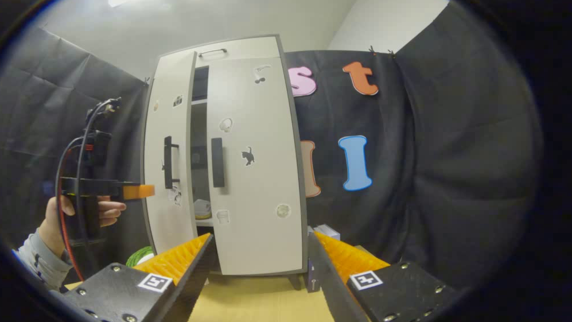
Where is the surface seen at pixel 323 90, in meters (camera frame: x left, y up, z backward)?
(-0.232, 0.462, -0.985)

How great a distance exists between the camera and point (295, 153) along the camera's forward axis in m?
0.514

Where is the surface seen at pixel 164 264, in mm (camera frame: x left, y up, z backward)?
(72, -75, -78)

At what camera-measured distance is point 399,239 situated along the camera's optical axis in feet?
3.007

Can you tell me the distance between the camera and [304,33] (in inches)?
71.52

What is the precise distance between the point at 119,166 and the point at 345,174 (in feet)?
4.235

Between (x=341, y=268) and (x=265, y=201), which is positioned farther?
(x=265, y=201)

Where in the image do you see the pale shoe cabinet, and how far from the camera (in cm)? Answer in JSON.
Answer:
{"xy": [236, 54], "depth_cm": 58.1}

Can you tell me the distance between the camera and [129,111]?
0.822 m

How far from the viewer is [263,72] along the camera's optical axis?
1.804 feet

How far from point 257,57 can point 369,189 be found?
0.900 m

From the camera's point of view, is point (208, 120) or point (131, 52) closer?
point (208, 120)

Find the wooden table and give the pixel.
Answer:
(259, 315)

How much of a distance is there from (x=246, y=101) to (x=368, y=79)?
860 mm

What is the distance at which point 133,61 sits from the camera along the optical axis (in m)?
1.423

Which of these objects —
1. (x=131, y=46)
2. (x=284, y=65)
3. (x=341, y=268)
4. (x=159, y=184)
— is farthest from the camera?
(x=131, y=46)

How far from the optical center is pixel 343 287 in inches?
2.73

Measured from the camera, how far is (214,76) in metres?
0.528

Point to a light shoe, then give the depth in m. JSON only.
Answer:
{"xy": [202, 209], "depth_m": 0.568}
